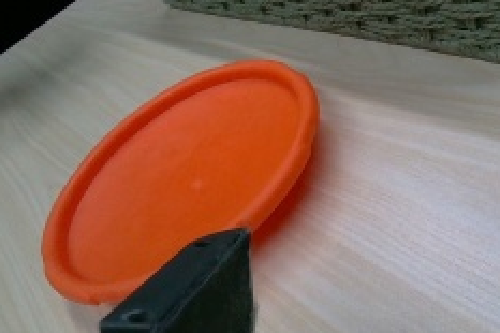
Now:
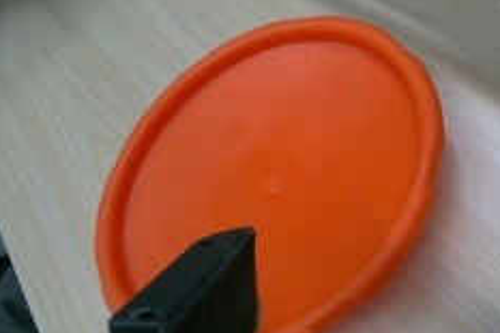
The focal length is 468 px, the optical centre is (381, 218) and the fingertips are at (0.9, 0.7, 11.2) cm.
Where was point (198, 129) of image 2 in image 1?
[137, 156]
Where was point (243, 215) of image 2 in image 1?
[172, 210]
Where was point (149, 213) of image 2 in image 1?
[92, 220]
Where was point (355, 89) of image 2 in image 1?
[259, 106]
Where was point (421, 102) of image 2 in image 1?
[302, 97]
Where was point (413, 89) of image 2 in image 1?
[297, 92]
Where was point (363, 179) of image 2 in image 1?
[265, 164]
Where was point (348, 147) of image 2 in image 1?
[254, 145]
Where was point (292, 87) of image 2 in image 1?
[213, 115]
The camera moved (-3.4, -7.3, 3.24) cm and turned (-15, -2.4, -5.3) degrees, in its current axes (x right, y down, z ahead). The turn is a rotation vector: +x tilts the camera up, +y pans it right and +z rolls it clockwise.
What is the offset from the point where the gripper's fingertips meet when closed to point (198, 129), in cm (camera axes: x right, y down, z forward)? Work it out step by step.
In image 1: (137, 156)
Lens distortion: small
Without the rotation = (137, 156) rotated by (15, 2.4, 5.3) degrees = (156, 3)
Shift in y = 3 - 129 = -126 px
Pixels from centre = 3 - 218 = -215 px
Depth = (focal length * move down - pixels from centre * move ahead) / shift = (468 * (-7.3) - (-215) * 3.24) / (-126) = (-3416.4 - (-696.6)) / (-126) = -2719.8 / (-126) = 21.6 cm
Right of the camera = (x - centre x) * depth / focal length = (198 - 381) * 21.6 / 468 = -8.4 cm
Down from the camera = (y - centre y) * depth / focal length = (129 - 218) * 21.6 / 468 = -4.1 cm
From the fingertips = (right, down, depth) - fingertips = (-8.4, -4.1, 21.6) - (0.9, 0.7, 11.2) = (-9.3, -4.8, 10.4) cm
Between the fingers? no
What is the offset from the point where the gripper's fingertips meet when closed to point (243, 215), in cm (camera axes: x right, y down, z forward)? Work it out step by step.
In image 1: (172, 210)
Lens distortion: small
Without the rotation = (172, 210) rotated by (15, 2.4, 5.3) degrees = (194, 66)
Shift in y = 66 - 215 = -149 px
Pixels from centre = 66 - 218 = -152 px
Depth = (focal length * move down - pixels from centre * move ahead) / shift = (468 * (-7.3) - (-152) * 3.24) / (-149) = (-3416.4 - (-492.48)) / (-149) = -2923.92 / (-149) = 19.6 cm
Right of the camera = (x - centre x) * depth / focal length = (243 - 381) * 19.6 / 468 = -5.8 cm
Down from the camera = (y - centre y) * depth / focal length = (215 - 218) * 19.6 / 468 = -0.1 cm
From the fingertips = (right, down, depth) - fingertips = (-5.8, -0.1, 19.6) - (0.9, 0.7, 11.2) = (-6.7, -0.8, 8.4) cm
Between the fingers? no
